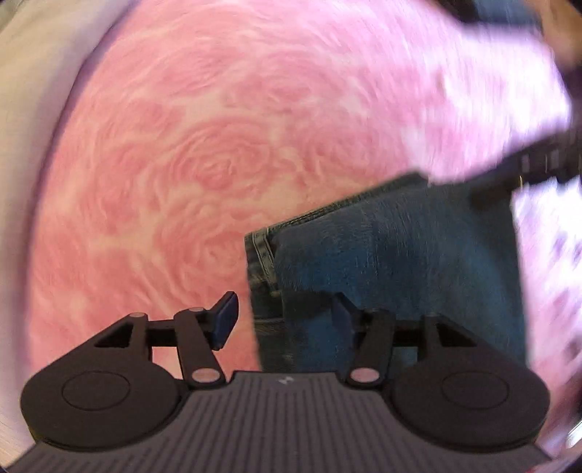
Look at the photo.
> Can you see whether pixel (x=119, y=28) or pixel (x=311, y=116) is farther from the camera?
pixel (x=119, y=28)
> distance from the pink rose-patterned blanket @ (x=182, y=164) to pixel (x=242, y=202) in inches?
3.1 in
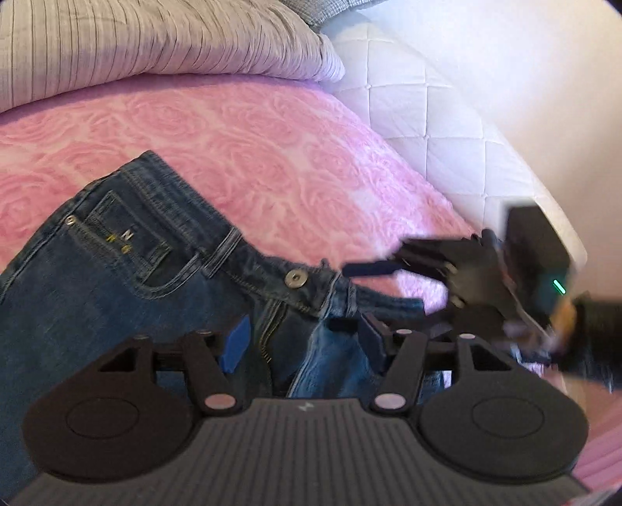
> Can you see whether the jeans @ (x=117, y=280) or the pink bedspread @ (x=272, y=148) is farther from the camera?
the pink bedspread
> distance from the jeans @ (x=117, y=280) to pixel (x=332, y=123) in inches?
19.7 in
